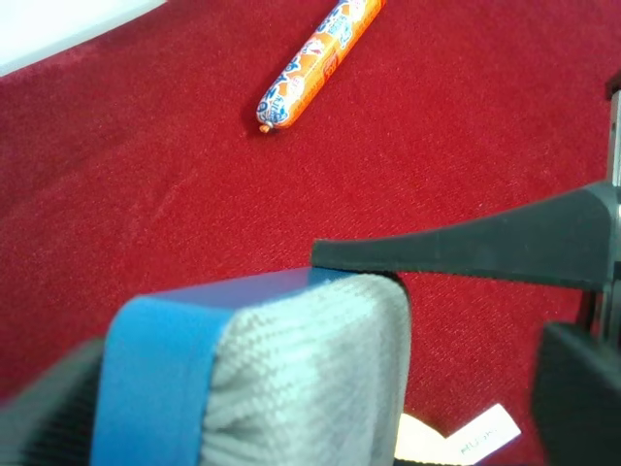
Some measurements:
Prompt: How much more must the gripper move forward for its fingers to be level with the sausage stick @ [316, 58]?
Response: In the pointing direction, the distance still to close between the jaws and the sausage stick @ [316, 58] is 33 cm.

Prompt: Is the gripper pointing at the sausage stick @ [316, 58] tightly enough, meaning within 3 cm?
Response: yes

